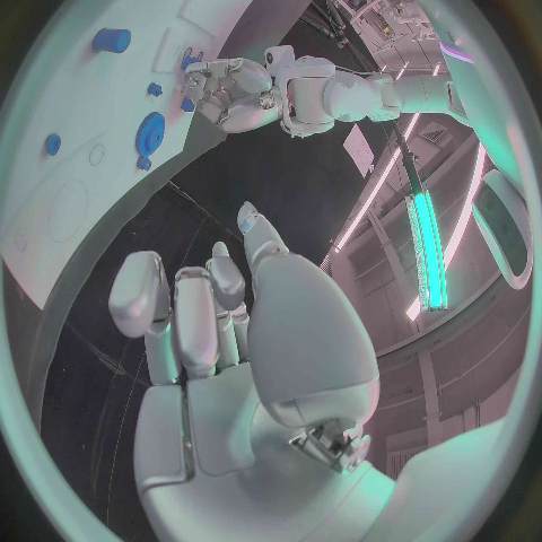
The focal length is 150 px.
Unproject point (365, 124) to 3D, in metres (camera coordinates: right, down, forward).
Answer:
(0.823, -0.964, 0.881)

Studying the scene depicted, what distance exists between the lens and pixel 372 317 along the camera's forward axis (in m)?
2.473

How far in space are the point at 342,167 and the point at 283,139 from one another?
50.3 cm

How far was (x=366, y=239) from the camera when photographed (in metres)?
2.735

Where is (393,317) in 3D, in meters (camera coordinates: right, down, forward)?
(2.285, 0.686, 2.113)

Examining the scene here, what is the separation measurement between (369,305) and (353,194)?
2206mm

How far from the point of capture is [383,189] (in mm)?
2667

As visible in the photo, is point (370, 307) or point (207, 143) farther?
point (370, 307)

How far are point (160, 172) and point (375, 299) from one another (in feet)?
10.782

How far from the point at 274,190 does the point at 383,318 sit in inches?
107.47

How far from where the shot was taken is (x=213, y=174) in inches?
35.17

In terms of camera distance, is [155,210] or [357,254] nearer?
[155,210]

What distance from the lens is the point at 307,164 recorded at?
971 mm

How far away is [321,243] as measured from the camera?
126.2cm

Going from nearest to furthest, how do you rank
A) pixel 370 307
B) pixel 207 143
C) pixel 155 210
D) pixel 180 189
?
pixel 207 143
pixel 155 210
pixel 180 189
pixel 370 307

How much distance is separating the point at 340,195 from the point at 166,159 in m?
1.215

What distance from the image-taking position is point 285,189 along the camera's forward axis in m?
1.024

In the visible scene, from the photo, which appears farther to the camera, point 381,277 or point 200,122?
point 381,277

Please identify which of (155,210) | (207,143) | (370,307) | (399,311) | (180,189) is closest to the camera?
(207,143)

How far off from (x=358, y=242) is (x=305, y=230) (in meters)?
2.368

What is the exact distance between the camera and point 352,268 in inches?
113.60

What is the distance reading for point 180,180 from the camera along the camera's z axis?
84.7cm

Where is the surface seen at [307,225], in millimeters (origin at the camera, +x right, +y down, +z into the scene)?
(334, -286, 1169)
